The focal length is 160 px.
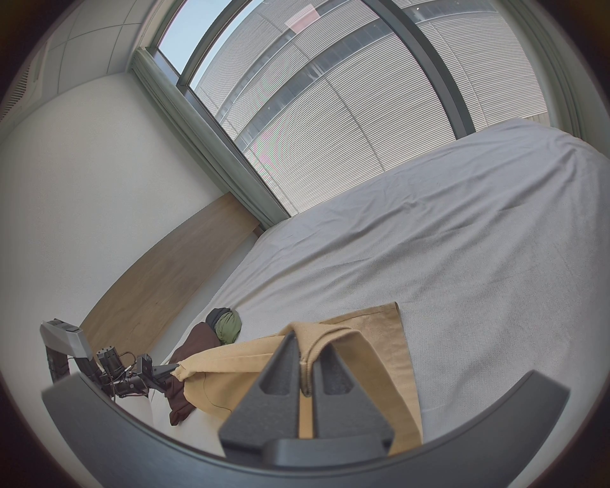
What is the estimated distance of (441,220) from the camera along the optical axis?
0.31 metres

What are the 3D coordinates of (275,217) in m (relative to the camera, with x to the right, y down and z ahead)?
(-0.235, -0.219, 1.341)

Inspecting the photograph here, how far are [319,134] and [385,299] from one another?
1.05m

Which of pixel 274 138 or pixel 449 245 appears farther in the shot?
pixel 274 138

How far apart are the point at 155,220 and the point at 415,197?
1.41m

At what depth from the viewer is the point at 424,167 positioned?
562 mm

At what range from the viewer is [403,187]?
545mm

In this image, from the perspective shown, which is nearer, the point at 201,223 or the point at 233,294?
the point at 233,294

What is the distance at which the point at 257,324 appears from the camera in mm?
452

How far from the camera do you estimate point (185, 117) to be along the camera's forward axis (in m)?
0.91

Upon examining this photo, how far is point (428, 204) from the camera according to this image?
38.3 centimetres

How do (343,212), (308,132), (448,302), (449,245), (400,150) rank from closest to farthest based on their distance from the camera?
(448,302) < (449,245) < (343,212) < (400,150) < (308,132)

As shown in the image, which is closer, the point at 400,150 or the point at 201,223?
the point at 400,150

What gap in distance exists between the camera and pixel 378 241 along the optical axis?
41.3cm

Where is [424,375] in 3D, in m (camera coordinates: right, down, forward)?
(0.149, 0.162, 0.141)

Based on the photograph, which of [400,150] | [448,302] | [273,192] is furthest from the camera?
[273,192]

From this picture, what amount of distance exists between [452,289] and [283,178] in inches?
48.25

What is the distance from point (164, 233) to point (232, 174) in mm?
651

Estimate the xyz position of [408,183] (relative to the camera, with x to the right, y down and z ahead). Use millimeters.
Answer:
(400, -234, 547)

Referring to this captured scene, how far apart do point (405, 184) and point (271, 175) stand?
986 millimetres

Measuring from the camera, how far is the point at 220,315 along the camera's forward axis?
546 mm

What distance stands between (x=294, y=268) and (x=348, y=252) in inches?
7.82

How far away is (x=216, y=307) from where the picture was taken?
2.401 ft
